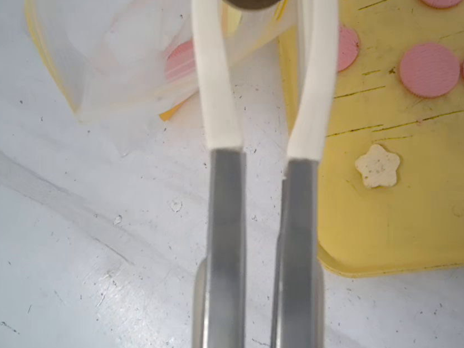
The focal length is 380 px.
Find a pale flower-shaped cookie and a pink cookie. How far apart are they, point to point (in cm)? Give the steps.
Pale flower-shaped cookie: pixel (379, 162), depth ≈ 27.1 cm
Pink cookie: pixel (428, 69), depth ≈ 28.2 cm
Gap across the image ≈ 7.7 cm
Depth gap = 28.2 - 27.1 = 1.1 cm
Distance = √(gap across the image² + depth gap²) = √(7.7² + 1.1²) = 7.8 cm
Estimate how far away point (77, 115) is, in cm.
32.1
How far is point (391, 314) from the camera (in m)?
0.252
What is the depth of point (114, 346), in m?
0.275
